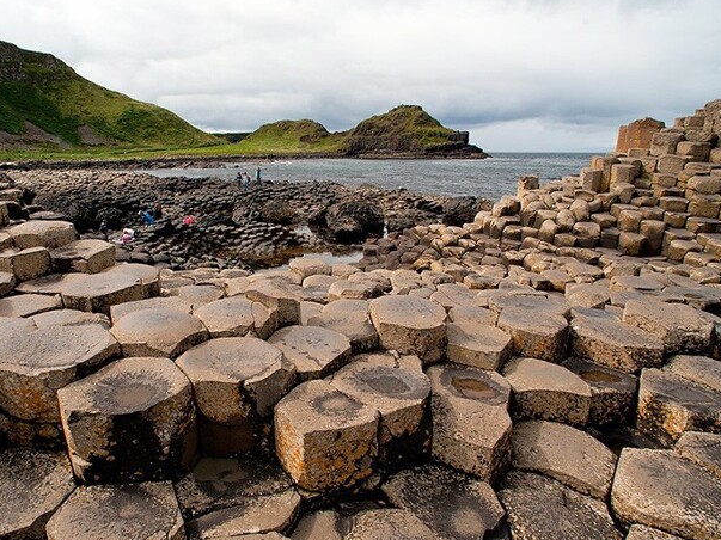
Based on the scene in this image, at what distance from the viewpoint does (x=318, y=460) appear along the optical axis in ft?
8.72

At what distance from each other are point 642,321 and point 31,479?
521 centimetres

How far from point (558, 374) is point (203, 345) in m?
2.92

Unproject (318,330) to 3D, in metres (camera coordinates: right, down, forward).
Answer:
(-0.42, 0.54, 3.90)

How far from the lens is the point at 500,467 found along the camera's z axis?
3210 mm

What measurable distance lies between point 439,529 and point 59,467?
2361 millimetres

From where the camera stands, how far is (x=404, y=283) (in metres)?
6.73

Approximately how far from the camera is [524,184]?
15159 mm

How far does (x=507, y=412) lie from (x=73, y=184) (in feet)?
101

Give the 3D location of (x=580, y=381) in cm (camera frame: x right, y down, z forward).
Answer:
(167, 90, 394)

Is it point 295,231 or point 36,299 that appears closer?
point 36,299

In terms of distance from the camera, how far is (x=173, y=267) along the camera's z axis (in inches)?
435

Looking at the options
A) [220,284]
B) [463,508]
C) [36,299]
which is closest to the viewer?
[463,508]

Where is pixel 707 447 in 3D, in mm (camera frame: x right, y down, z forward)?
(2272, 1217, 3545)

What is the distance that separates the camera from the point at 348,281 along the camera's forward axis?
603 centimetres

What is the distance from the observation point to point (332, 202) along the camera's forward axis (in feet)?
76.2

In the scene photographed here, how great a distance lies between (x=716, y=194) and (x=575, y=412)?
9159mm

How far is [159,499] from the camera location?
2.34 m

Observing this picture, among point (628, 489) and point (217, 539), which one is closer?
point (217, 539)

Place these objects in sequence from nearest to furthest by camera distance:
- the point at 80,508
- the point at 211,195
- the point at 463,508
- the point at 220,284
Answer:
the point at 80,508, the point at 463,508, the point at 220,284, the point at 211,195

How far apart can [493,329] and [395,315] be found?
0.98m

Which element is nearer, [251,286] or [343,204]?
[251,286]

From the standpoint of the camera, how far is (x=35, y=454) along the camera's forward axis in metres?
2.47
